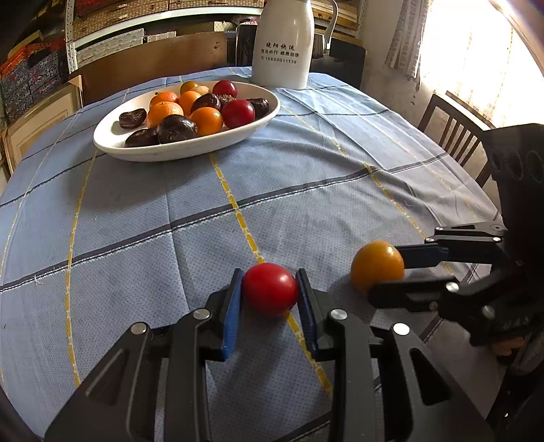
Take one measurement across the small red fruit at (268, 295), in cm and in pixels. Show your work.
Physical size: about 2.8 cm
Edges: (265, 315), (274, 263)
Size in the image = sqrt((274 - 265)^2 + (315 - 263)^2) = 53 px
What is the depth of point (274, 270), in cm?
10.7
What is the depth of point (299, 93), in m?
0.385
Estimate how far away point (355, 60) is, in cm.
105.7
